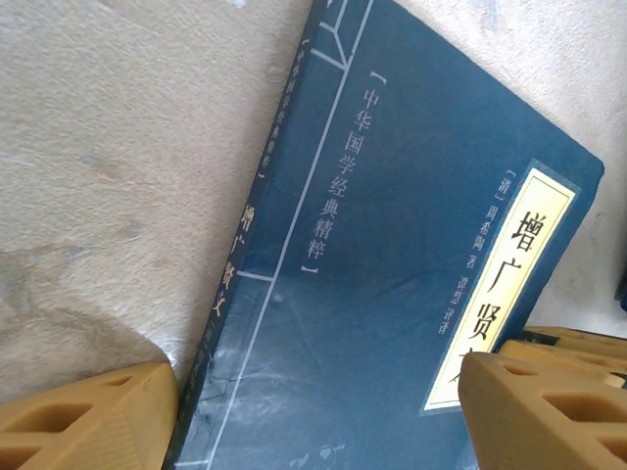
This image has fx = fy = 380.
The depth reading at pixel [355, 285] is 99 millimetres.
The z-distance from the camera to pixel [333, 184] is 87 millimetres.
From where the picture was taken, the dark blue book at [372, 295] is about 103 millimetres away.
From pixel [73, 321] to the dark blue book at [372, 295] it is 70 millimetres.
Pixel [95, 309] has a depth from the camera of 79 millimetres.
